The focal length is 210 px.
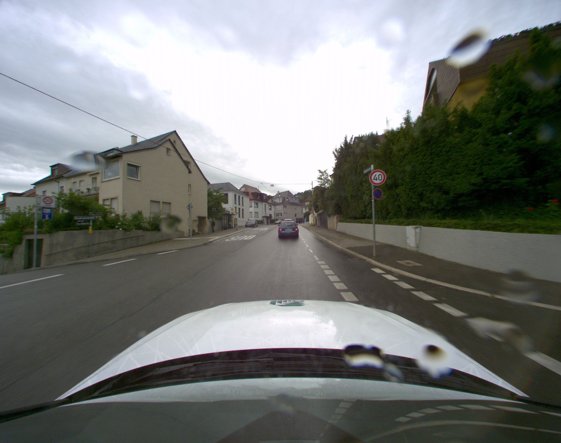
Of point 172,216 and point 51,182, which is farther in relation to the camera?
point 51,182

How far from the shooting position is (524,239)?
5.28 metres

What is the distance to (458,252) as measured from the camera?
6.50 m

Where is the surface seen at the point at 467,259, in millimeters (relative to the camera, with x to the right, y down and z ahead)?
(5419, 1157, 6213)

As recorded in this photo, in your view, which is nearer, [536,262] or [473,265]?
[536,262]

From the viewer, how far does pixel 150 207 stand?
19.2 m

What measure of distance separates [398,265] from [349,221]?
12.7 meters

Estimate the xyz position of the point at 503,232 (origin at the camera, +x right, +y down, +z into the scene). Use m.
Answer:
(5.83, 0.33, 5.60)

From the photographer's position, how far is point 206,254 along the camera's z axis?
10001 millimetres

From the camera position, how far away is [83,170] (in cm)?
2316

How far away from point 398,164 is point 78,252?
18.8 meters

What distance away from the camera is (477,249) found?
6027mm

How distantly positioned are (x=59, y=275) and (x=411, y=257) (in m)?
11.7

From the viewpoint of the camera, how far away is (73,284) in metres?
5.65

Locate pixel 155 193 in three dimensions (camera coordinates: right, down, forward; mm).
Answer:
(-11982, -2494, 19548)

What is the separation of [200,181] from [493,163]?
27734mm

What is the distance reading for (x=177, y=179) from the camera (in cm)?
2173

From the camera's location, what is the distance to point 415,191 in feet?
30.1

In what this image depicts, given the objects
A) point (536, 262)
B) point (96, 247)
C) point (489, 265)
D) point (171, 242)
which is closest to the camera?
point (536, 262)

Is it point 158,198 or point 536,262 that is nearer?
point 536,262

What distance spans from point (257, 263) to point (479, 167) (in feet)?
24.5

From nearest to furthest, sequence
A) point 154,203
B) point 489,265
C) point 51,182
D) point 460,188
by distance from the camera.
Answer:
point 489,265, point 460,188, point 154,203, point 51,182

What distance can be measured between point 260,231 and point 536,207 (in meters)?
22.6
